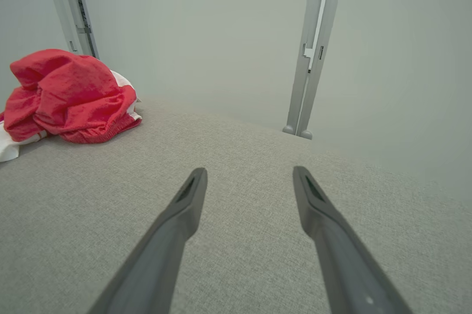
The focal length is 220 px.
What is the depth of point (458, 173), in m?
0.59
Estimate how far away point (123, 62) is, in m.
1.02
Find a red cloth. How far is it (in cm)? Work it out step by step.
Location: (69, 101)
Endpoints: (56, 134), (58, 49)
Size in the image = √((58 - 56)² + (134 - 49)²) = 85 px
True size ≈ 13.6 cm
Distance from the camera = focal length × true size / size in the image = 220 × 13.6 / 85 = 35.2 cm
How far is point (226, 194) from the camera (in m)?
0.26
